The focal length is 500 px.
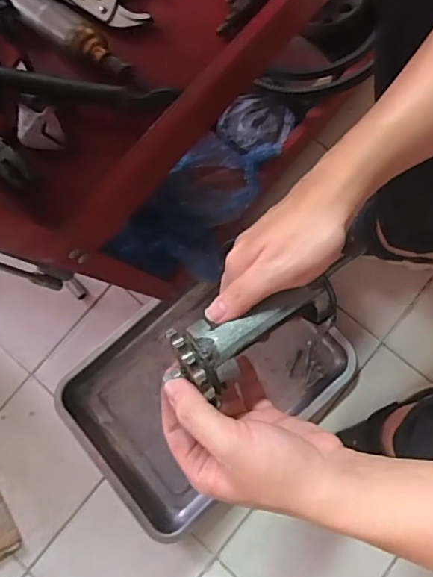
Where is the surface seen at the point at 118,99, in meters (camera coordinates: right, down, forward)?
(-0.090, -0.183, 0.486)

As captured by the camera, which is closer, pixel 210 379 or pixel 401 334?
pixel 210 379

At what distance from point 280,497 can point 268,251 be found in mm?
140

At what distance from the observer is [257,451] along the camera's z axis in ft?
0.960

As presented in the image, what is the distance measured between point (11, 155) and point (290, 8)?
0.303m

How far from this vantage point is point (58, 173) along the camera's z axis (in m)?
0.507

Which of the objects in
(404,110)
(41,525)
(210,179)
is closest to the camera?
(404,110)

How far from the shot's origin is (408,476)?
11.25 inches

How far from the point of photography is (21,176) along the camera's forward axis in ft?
1.642

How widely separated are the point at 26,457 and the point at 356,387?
0.512 metres

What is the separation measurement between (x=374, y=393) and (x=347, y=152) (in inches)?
21.12

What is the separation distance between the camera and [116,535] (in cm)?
80.2

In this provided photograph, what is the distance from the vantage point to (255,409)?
369 mm

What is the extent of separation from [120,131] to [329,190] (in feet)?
0.907

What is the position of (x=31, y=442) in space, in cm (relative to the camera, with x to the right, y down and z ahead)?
(-27.2, 22.8, 84.8)

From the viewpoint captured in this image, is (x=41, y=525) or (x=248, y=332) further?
(x=41, y=525)

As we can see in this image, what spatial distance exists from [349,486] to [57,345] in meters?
0.655

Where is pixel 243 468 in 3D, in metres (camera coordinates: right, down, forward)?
(0.017, 0.098, 0.291)

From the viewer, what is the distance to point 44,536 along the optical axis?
81.8cm

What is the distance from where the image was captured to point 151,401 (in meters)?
0.832

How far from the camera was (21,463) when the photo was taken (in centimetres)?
84.5

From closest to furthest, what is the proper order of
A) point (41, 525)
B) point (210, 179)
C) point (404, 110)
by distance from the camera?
point (404, 110), point (210, 179), point (41, 525)
